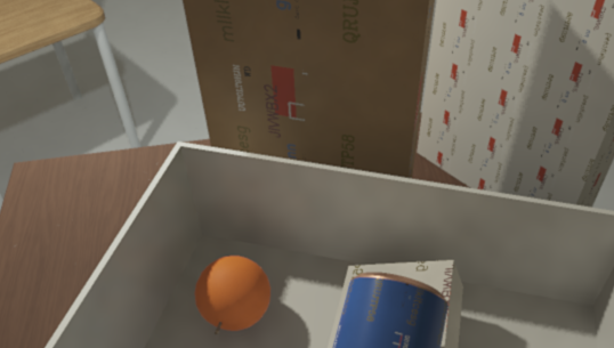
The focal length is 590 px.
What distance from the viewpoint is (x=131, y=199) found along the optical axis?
0.630 meters

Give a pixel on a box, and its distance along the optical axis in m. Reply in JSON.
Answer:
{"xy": [309, 22], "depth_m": 0.454}

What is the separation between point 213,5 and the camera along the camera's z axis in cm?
46.9

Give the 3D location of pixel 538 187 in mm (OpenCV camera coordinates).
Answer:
(221, 13, 547)

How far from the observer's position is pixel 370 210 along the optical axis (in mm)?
500

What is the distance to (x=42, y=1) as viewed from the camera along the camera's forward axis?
4.889 feet

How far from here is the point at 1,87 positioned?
2.027m

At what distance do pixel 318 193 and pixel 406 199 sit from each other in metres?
0.076

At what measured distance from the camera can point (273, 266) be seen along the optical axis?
556mm

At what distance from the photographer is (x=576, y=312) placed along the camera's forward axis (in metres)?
0.507

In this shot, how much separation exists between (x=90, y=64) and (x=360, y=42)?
6.111 feet

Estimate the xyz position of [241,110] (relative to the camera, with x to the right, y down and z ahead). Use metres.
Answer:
(-0.059, -0.058, 0.539)

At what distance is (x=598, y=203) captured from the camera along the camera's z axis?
1559 mm

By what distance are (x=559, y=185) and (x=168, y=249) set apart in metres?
0.355
